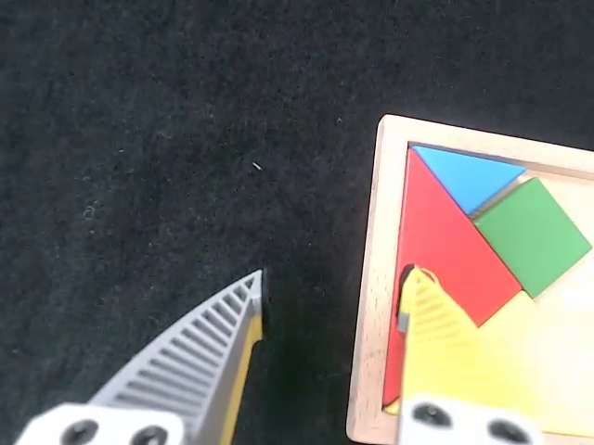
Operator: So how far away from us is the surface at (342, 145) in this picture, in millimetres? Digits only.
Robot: 172
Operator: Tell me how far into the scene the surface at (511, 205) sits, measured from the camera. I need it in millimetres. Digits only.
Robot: 163
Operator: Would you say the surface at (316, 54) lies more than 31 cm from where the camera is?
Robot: nope
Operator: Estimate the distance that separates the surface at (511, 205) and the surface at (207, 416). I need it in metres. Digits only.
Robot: 0.137
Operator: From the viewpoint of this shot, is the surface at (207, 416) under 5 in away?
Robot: yep
